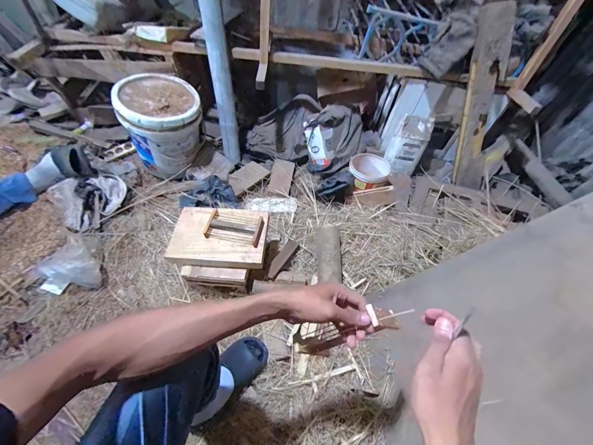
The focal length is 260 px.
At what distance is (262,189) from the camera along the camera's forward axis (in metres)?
1.154

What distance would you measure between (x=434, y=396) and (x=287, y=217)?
848 millimetres

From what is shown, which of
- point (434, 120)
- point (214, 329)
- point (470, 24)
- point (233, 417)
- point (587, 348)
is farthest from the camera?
point (434, 120)

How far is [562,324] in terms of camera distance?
1.486 ft

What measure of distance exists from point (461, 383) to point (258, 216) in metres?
0.652

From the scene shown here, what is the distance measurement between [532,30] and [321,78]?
0.837 metres

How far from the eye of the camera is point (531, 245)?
1.718 ft

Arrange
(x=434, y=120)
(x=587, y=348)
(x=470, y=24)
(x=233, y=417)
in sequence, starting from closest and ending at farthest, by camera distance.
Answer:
(x=587, y=348) < (x=233, y=417) < (x=470, y=24) < (x=434, y=120)

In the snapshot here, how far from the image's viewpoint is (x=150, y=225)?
0.968 metres

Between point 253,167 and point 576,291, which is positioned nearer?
point 576,291

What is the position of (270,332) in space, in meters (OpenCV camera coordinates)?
(-0.081, 0.337, 0.790)

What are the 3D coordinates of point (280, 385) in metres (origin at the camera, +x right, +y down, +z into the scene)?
(-0.045, 0.459, 0.722)

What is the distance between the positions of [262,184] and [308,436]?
2.935 feet

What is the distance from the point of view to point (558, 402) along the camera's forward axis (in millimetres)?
427

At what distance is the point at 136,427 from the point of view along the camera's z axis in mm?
313

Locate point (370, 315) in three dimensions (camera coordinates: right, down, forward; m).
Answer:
(0.100, 0.127, 0.350)

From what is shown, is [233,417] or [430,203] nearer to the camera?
[233,417]

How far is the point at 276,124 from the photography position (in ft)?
4.329

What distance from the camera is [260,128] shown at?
1324 mm

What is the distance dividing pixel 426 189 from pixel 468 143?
0.248 m

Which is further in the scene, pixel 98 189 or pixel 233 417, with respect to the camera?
pixel 98 189

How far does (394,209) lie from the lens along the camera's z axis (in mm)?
1095

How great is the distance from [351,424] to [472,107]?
1.200 m
